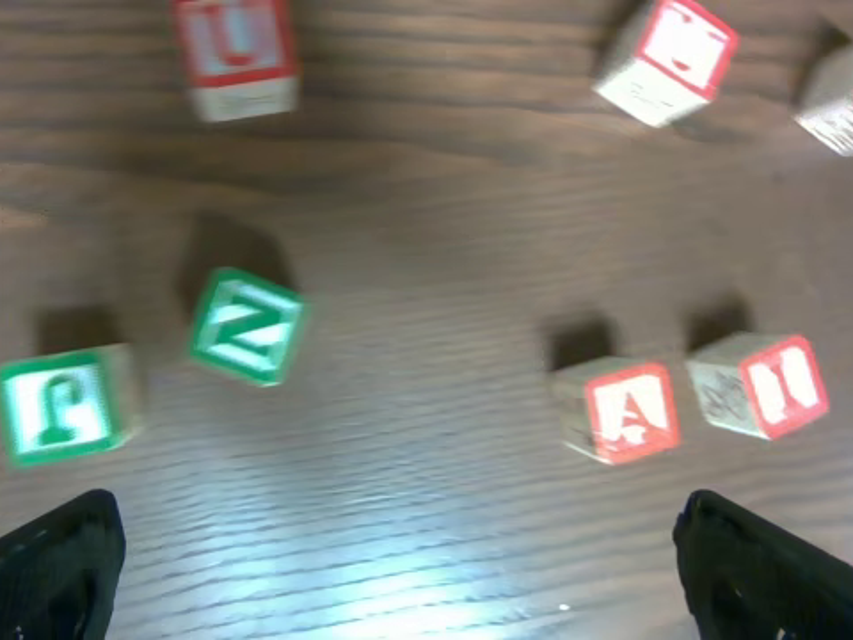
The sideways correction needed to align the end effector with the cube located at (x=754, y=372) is 5 inches to the right.
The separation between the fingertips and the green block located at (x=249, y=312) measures 4 inches.
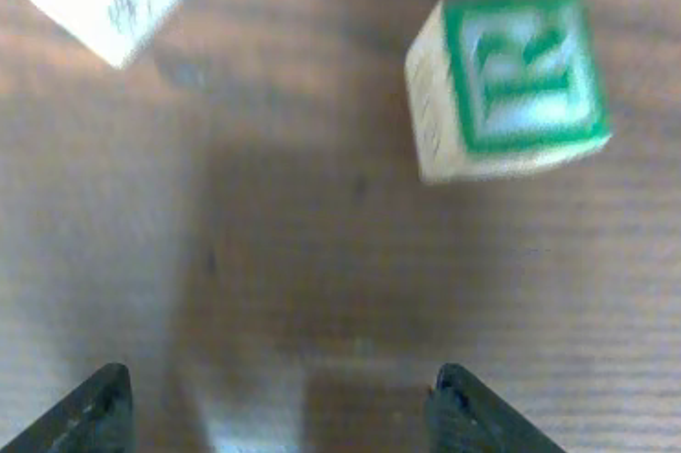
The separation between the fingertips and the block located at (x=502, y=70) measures 3 inches.
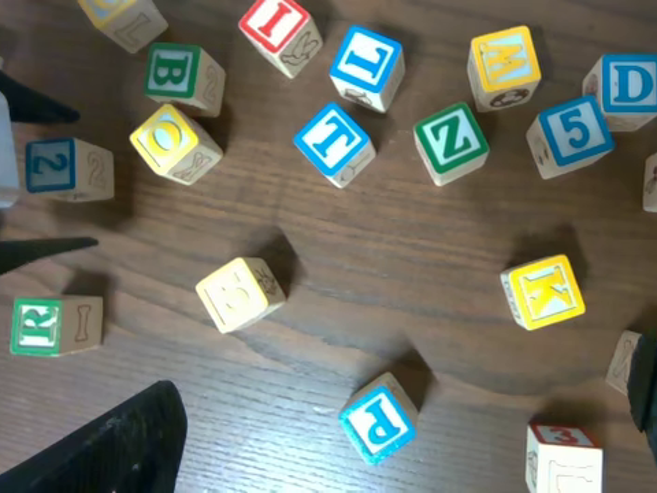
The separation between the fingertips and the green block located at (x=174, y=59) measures 9 inches.
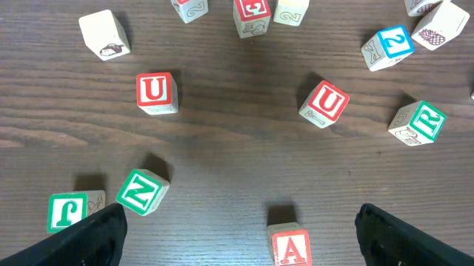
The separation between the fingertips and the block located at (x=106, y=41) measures 8 inches.
